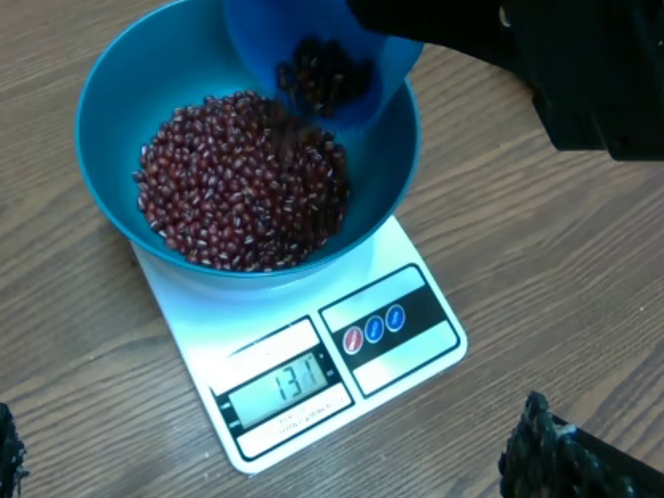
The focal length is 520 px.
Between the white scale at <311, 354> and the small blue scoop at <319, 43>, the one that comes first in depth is the small blue scoop.
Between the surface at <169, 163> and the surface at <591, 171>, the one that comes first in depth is the surface at <169, 163>.
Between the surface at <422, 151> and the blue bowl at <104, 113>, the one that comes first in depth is the blue bowl at <104, 113>.
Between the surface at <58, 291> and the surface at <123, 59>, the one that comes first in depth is the surface at <123, 59>.
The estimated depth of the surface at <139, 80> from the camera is 27.5 centimeters.
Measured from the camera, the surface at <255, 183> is 28.1 centimeters away.
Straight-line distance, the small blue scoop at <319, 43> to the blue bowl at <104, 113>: 11.6 centimeters.
